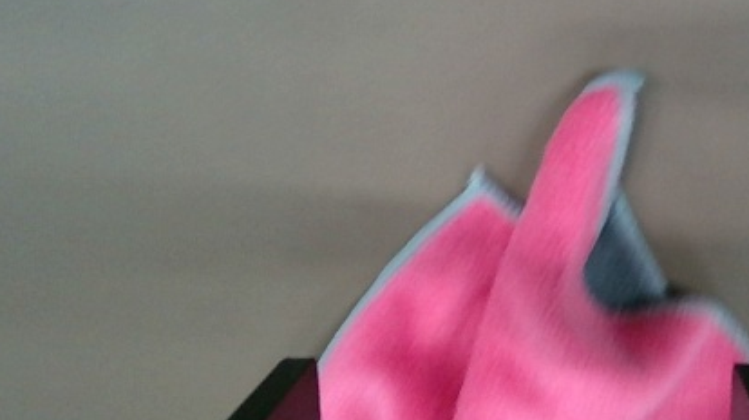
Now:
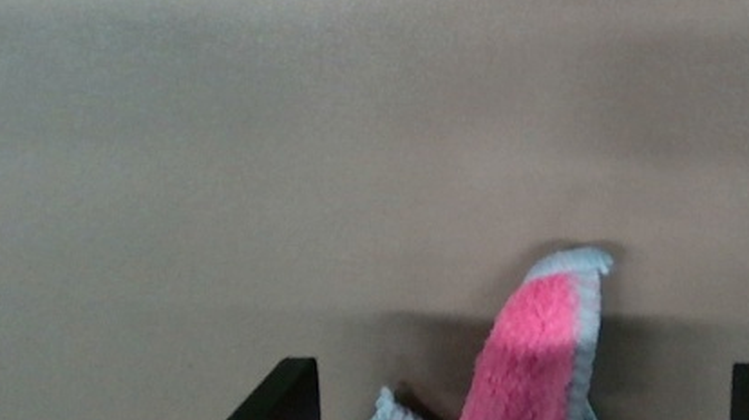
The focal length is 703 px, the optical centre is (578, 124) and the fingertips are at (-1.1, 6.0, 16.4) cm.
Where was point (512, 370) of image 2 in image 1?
[574, 147]
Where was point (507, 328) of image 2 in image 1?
[569, 124]
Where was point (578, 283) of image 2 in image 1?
[620, 94]
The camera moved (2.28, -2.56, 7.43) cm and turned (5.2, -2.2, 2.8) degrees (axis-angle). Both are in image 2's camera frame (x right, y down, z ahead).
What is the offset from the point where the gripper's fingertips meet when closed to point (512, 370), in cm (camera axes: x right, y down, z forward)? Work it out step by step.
Match in image 1: (574, 147)
Lens distortion: small
Without the rotation = (574, 147) rotated by (-5.2, 2.2, -2.8) degrees = (604, 211)
Shift in y = 211 - 370 = -159 px
Pixels from centre = 211 - 124 = 87 px
Depth = (focal length * move down - pixels from centre * move ahead) / shift = (703 * (-2.56) - 87 * 7.43) / (-159) = (-1799.68 - 646.41) / (-159) = -2446.09 / (-159) = 15.4 cm
Right of the camera = (x - centre x) * depth / focal length = (512 - 578) * 15.4 / 703 = -1.4 cm
Down from the camera = (y - centre y) * depth / focal length = (370 - 124) * 15.4 / 703 = 5.4 cm
From the fingertips = (right, down, depth) - fingertips = (-1.4, 5.4, 15.4) - (-1.1, 6.0, 16.4) = (-0.3, -0.6, -1.0) cm
If I closed now, would that point be between the fingertips? yes
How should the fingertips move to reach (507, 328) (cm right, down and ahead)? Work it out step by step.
Match in image 1: (569, 124)
Lens distortion: small
Without the rotation = (569, 124) rotated by (-5.2, 2.2, -2.8) degrees = (598, 188)
Shift in y = 188 - 328 = -140 px
Pixels from centre = 188 - 124 = 64 px
Depth = (focal length * move down - pixels from centre * move ahead) / shift = (703 * (-2.56) - 64 * 7.43) / (-140) = (-1799.68 - 475.52) / (-140) = -2275.2 / (-140) = 16.3 cm
Right of the camera = (x - centre x) * depth / focal length = (507 - 578) * 16.3 / 703 = -1.6 cm
Down from the camera = (y - centre y) * depth / focal length = (328 - 124) * 16.3 / 703 = 4.7 cm
From the fingertips = (right, down, depth) - fingertips = (-1.6, 4.7, 16.3) - (-1.1, 6.0, 16.4) = (-0.5, -1.3, -0.1) cm
If I closed now, would that point be between the fingertips? maybe
